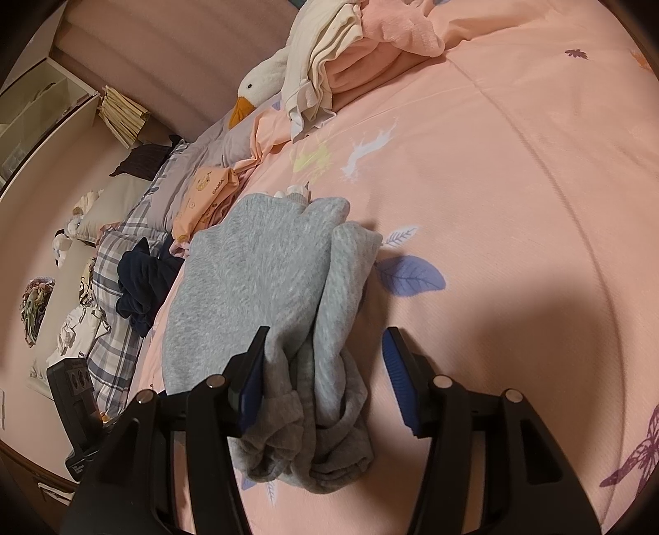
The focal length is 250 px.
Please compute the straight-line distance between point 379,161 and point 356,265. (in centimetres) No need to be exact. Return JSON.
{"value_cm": 14}
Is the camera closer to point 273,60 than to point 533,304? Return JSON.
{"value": false}
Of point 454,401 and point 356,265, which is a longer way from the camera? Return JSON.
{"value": "point 356,265"}
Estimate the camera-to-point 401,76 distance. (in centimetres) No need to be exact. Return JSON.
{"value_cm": 25}
